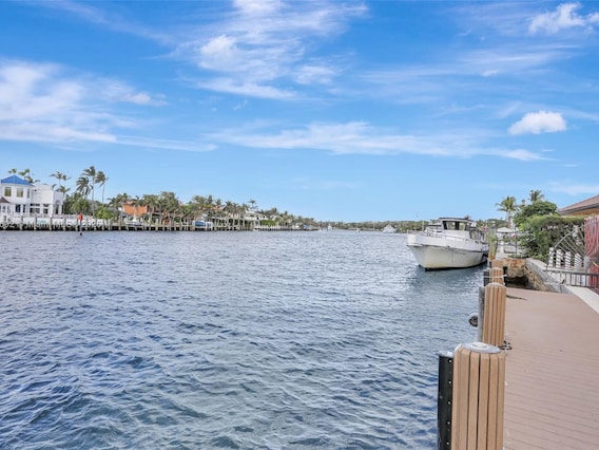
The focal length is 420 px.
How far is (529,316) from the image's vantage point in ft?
33.2

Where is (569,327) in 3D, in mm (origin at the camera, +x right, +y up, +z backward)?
(5833, -2222, -8908)

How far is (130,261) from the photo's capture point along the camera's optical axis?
35899 millimetres

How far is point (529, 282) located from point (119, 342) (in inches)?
868

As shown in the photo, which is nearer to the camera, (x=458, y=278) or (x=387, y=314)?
(x=387, y=314)

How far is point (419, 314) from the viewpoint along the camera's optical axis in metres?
16.4

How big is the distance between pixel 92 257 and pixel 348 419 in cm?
3728

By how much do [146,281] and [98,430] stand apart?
59.9ft

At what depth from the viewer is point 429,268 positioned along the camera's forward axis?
32.6m

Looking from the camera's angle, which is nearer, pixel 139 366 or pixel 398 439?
pixel 398 439

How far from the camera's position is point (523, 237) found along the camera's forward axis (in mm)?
35306

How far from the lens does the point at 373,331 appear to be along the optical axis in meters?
13.3

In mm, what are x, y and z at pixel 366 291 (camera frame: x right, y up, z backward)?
(3621, -3575, -22447)

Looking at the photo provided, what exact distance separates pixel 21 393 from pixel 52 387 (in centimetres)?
51

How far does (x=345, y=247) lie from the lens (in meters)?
78.0

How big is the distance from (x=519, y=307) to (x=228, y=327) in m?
8.59

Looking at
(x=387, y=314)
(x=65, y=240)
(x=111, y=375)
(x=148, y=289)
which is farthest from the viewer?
(x=65, y=240)

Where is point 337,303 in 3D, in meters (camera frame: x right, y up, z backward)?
(1.69, -3.46, -18.23)

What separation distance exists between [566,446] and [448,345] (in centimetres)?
799

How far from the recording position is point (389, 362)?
395 inches

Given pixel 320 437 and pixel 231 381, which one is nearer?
pixel 320 437

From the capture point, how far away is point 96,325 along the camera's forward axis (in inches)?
529

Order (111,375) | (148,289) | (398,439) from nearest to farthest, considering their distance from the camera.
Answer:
(398,439) < (111,375) < (148,289)
